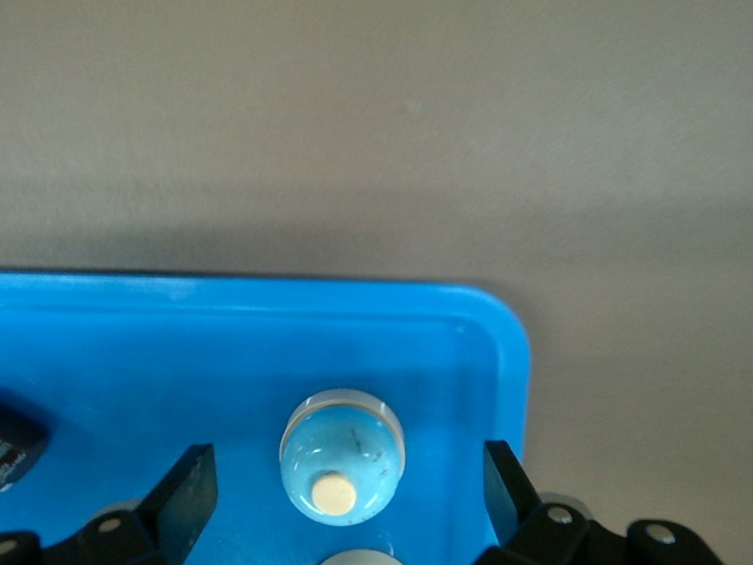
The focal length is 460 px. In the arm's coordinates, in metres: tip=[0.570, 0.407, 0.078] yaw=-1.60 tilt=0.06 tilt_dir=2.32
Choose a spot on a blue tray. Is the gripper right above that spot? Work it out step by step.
Blue tray: at (139, 367)
Spot straight below the gripper: (362, 376)
Gap right in the picture ≈ -0.117 m
Gap up in the picture ≈ 0.007 m
Picture right, in the arm's axes = (cos(yaw), sin(yaw)) = (cos(-1.60), sin(-1.60)) = (-0.029, -1.000)
Picture up, in the arm's axes = (-sin(yaw), cos(yaw)) = (1.000, -0.029)
Move = gap right × picture right + gap up × picture up = -0.117 × (-0.029, -1.000) + 0.007 × (1.000, -0.029) = (0.010, 0.117) m
New position = tip + move = (0.570, 0.407) + (0.010, 0.117) = (0.580, 0.524) m
Distance to move = √(0.010² + 0.117²) = 0.117 m
Lined up (within 0.02 m)? 0.117 ≥ 0.02, so no
